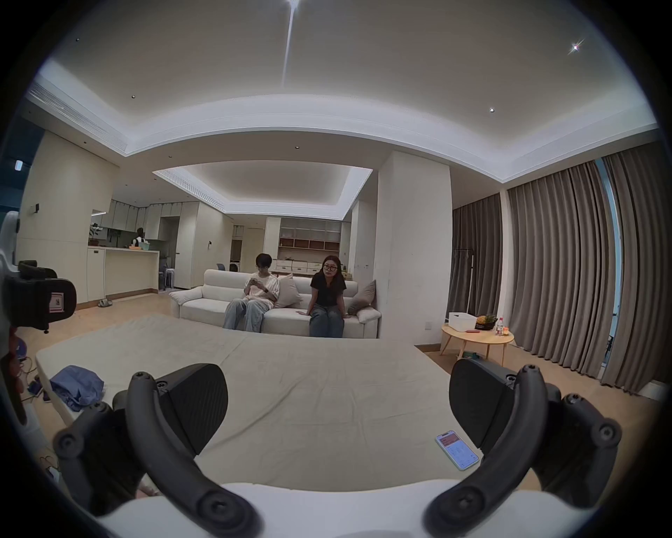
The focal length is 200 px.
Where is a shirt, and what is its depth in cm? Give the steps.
Pixel: (327, 294)
Edges: (313, 288), (342, 293)
Apparent size = √((342 - 313)² + (293 - 288)²) = 29 px
True size ≈ 33.6 cm
Depth = focal length · true size / apparent size = 200 · 33.6 / 29 = 231.7 cm
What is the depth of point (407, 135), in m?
1.939
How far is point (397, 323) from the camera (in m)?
2.076
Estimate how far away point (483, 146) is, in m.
1.871
